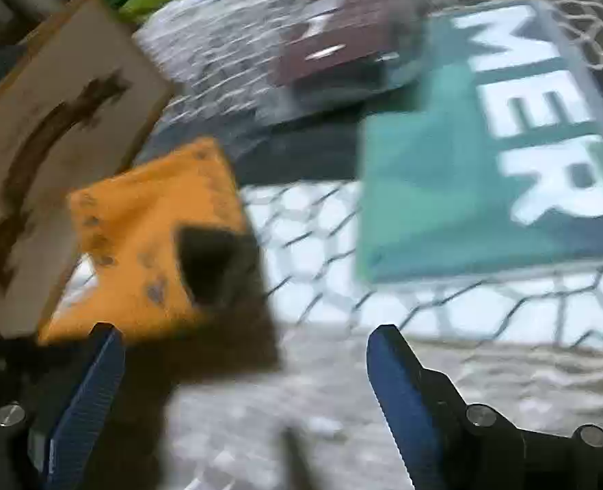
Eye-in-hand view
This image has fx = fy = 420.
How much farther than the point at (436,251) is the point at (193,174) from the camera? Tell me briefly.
Something like 8.3 centimetres.
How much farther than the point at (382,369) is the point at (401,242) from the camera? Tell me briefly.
Something like 10.7 centimetres.
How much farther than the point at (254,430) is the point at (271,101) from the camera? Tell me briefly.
Something like 10.4 centimetres.
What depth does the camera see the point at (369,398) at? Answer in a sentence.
It's roughly 18.5 centimetres from the lens.
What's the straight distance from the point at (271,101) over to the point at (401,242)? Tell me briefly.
Looks like 15.3 centimetres.
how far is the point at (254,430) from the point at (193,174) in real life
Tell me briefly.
Roughly 17.9 centimetres.
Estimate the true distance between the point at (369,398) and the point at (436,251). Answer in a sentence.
My estimate is 7.8 centimetres.
